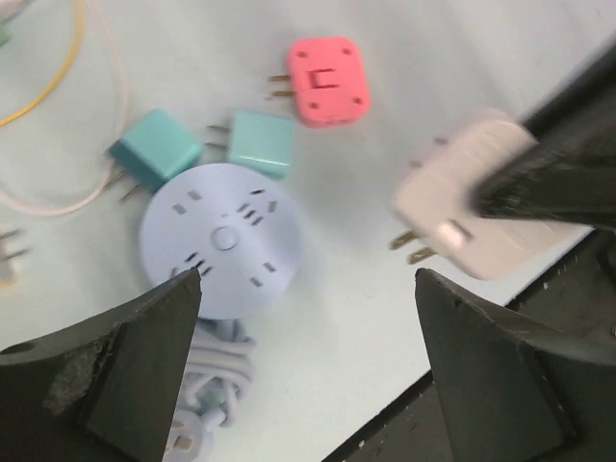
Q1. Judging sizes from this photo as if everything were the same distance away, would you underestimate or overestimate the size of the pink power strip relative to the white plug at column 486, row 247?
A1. Underestimate.

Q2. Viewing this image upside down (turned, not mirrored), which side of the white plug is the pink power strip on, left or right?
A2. Right.

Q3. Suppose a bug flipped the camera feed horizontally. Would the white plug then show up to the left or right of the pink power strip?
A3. Left.

